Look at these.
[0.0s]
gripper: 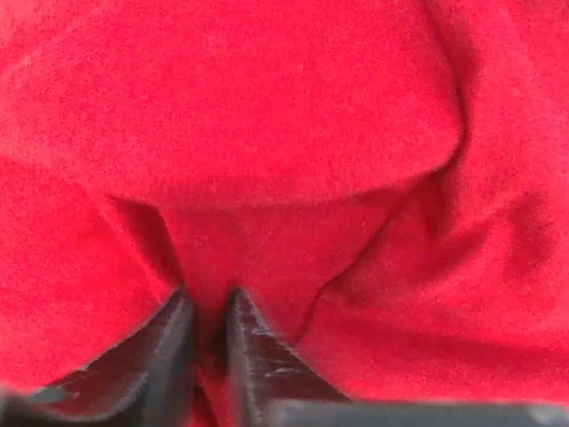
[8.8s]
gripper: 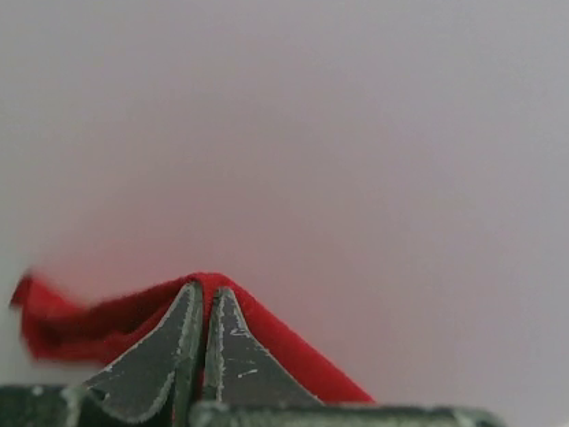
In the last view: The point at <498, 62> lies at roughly 44 cm from the camera.
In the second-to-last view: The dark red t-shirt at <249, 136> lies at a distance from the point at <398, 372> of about 8 cm.
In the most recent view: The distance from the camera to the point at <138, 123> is 41 cm.
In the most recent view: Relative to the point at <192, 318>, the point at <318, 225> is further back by 40 cm.
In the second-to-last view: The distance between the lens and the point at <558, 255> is 15 cm.
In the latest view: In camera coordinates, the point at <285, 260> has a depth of 53 cm.
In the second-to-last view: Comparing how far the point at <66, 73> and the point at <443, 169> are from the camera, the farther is the point at <443, 169>.
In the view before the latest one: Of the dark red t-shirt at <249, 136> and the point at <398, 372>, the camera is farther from the point at <398, 372>.
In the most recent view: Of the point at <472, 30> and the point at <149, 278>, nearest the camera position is the point at <472, 30>.
